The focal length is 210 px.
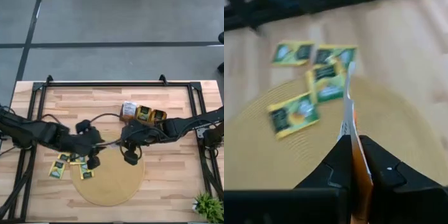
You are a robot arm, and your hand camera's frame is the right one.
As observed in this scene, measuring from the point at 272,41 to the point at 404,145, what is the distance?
13.70 inches

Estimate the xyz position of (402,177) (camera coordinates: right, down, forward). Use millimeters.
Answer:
(21, 20, 65)

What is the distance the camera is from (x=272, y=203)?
0.034 m

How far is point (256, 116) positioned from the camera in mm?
362

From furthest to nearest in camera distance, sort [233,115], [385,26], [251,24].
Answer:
1. [251,24]
2. [385,26]
3. [233,115]

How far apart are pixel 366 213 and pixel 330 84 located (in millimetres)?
311

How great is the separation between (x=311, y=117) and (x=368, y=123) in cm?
9.3

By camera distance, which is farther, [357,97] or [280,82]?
[280,82]

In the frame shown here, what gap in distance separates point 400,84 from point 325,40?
18.6 cm

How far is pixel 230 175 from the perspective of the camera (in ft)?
1.029

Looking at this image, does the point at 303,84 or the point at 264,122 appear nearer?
the point at 264,122

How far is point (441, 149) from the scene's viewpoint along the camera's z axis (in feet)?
0.963

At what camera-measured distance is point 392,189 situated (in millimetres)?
60

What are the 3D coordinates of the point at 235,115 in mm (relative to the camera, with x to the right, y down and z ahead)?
(-177, 7, 368)

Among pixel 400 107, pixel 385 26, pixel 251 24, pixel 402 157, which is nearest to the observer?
pixel 402 157

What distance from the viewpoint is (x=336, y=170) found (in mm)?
69

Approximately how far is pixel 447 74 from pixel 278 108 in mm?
298

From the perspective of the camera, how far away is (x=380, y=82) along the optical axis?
366 mm

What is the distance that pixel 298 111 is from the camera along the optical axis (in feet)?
1.164

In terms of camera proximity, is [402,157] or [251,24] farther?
[251,24]

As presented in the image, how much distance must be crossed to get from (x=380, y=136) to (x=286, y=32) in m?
0.318

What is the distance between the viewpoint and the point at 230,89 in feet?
1.319

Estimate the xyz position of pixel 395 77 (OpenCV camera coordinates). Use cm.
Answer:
(10.5, -6.1, 36.9)
